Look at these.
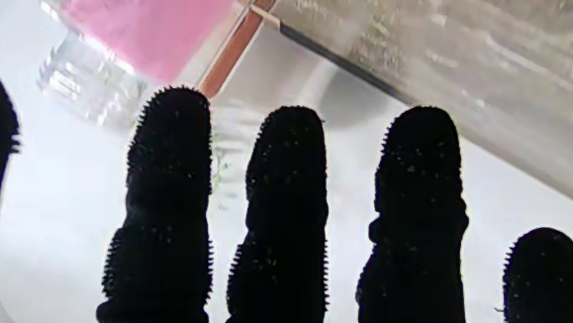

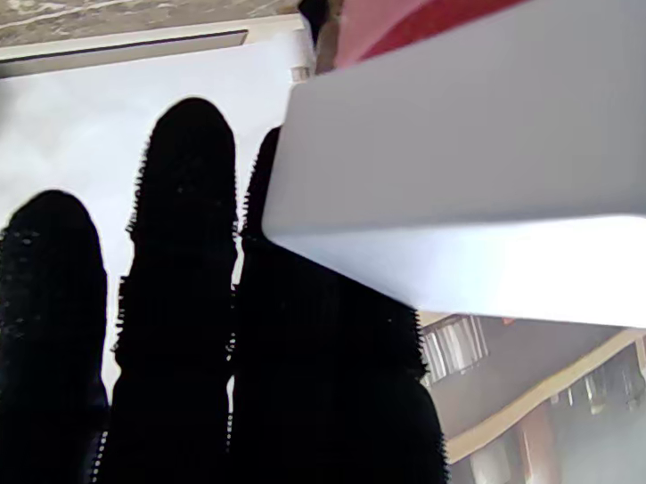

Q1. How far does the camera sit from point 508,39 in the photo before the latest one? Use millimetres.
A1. Approximately 258 mm

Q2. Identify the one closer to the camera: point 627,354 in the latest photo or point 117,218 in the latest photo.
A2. Point 117,218 in the latest photo

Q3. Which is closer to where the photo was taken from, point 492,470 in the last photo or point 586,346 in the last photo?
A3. Point 492,470 in the last photo

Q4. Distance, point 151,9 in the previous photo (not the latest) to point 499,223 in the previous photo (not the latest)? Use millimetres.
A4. Approximately 501 mm

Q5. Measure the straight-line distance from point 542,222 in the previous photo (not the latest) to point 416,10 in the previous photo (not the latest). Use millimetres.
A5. Approximately 381 mm

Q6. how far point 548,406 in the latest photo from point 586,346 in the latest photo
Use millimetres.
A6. Approximately 145 mm

